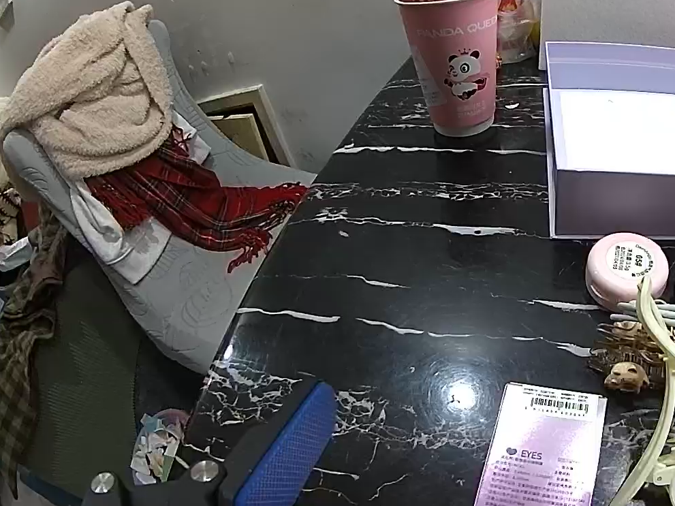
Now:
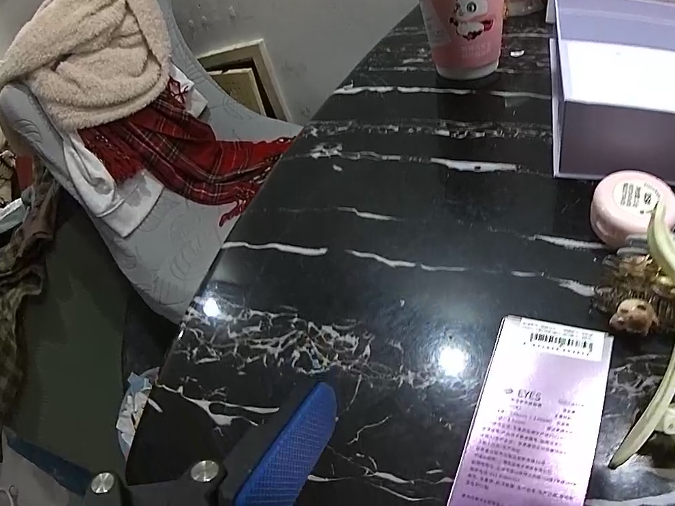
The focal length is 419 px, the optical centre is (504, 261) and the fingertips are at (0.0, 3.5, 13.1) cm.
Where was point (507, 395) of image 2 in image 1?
[511, 455]
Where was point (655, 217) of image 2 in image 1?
[642, 290]
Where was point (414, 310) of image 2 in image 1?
[424, 376]
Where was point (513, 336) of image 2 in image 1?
[516, 401]
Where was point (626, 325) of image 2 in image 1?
[619, 386]
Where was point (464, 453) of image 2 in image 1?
out of view
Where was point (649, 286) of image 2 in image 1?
[640, 350]
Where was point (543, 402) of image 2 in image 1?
[544, 460]
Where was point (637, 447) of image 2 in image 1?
[632, 494]
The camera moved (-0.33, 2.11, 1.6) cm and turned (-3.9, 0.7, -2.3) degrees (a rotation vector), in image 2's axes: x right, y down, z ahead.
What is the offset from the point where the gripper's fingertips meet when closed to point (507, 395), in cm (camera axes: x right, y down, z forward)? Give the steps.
In image 1: (511, 455)
Lens distortion: too large to triangulate
Depth by eye ≈ 16.2 cm
Right of the camera ≈ 0.1 cm
Down from the camera ≈ 5.4 cm
Offset = (right, down, depth) - fingertips = (0.1, 5.4, 16.2) - (0.0, 3.5, 13.1) = (0.1, 1.9, 3.1) cm
If I closed now, would that point be between the fingertips? no
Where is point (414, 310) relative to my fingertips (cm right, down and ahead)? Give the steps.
In image 1: (424, 376)
Lens distortion: too large to triangulate
Depth by eye ≈ 20.6 cm
Right of the camera = (x - centre x) × depth / focal length = (414 - 504) × 20.6 / 419 = -4.4 cm
Down from the camera = (y - centre y) × depth / focal length = (310 - 261) × 20.6 / 419 = 2.4 cm
Offset = (right, down, depth) - fingertips = (-4.4, 2.4, 20.6) - (0.0, 3.5, 13.1) = (-4.4, -1.1, 7.5) cm
If I closed now, would that point be between the fingertips? no
